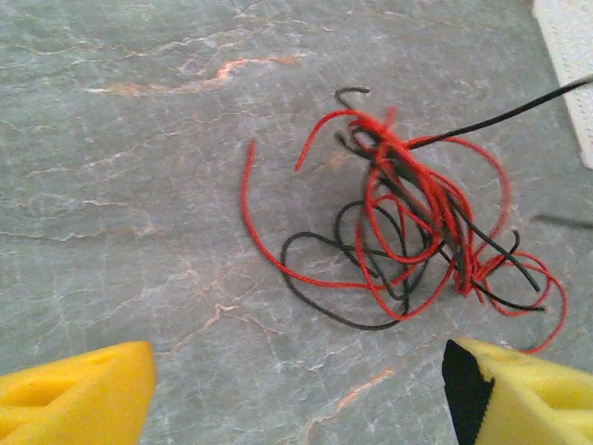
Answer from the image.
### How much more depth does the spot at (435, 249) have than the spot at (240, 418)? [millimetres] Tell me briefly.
By about 66 millimetres.

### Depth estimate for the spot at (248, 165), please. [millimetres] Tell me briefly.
267 millimetres, roughly.

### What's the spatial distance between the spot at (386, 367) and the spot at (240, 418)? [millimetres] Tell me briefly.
Around 111 millimetres.

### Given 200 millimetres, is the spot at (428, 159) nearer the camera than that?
no

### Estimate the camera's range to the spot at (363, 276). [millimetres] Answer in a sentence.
The camera is 279 millimetres from the spot at (363, 276).

